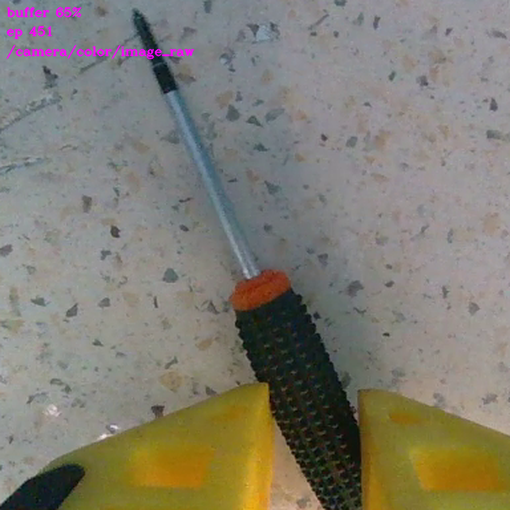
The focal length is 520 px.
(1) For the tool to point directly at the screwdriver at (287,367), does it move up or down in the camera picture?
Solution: up
